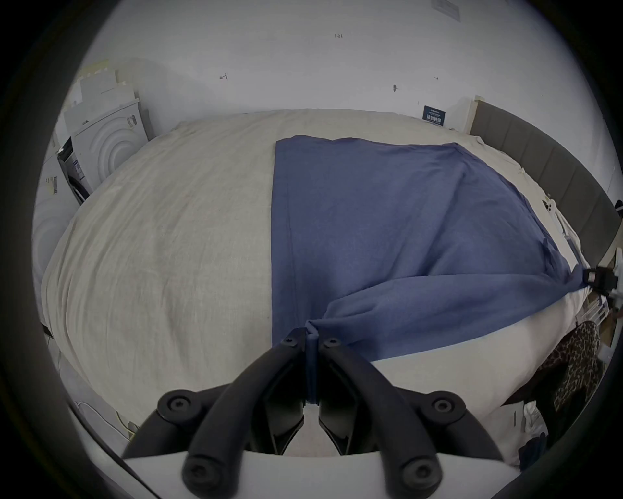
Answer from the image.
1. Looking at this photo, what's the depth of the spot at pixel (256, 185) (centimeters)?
Close to 24.0 cm.
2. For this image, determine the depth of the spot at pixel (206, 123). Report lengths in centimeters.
About 66.6 cm from the camera.
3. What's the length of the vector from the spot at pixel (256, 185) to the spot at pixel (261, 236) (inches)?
Somewhere around 4.0 in.
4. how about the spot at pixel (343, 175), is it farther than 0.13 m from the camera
yes
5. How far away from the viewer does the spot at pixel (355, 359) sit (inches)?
Roughly 2.9 in from the viewpoint.
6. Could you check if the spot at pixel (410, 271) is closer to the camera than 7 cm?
no
